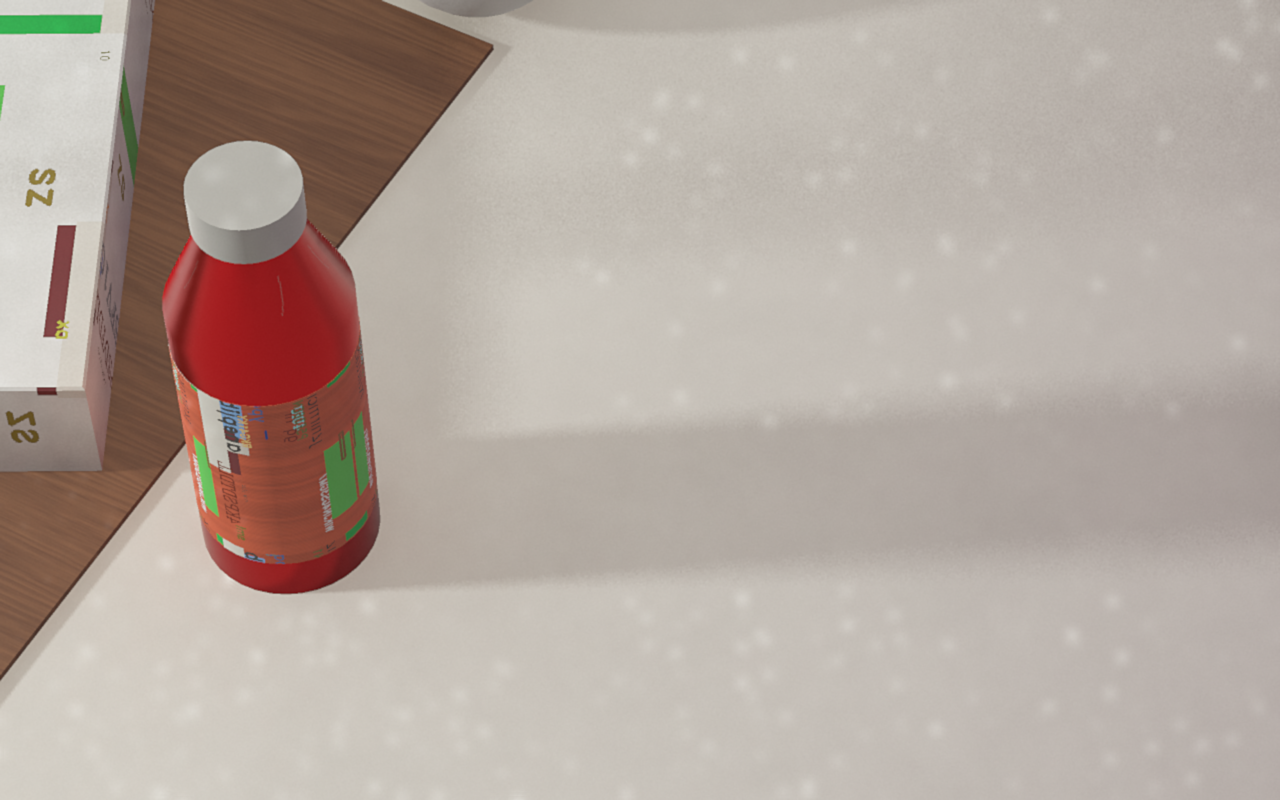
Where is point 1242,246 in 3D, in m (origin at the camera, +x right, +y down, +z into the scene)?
(0.182, -0.046, 1.057)

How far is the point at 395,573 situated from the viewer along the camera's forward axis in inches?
38.78

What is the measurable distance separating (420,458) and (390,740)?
0.10 m

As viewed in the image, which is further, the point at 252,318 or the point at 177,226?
the point at 177,226

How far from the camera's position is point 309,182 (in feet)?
3.52

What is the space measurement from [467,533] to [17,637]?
0.13 metres

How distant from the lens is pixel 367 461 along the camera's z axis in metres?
0.96

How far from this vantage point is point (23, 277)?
3.276ft

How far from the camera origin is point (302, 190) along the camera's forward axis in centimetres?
88.3

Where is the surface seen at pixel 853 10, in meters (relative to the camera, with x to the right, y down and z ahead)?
(0.068, -0.125, 1.119)

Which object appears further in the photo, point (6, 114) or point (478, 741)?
point (6, 114)

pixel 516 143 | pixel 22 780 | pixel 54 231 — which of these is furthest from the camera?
pixel 516 143

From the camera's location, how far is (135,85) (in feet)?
3.53

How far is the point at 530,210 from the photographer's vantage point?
3.503 ft

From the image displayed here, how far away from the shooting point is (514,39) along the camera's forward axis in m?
1.11

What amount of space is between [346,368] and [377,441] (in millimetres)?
94

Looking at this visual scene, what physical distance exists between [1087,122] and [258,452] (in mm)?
306
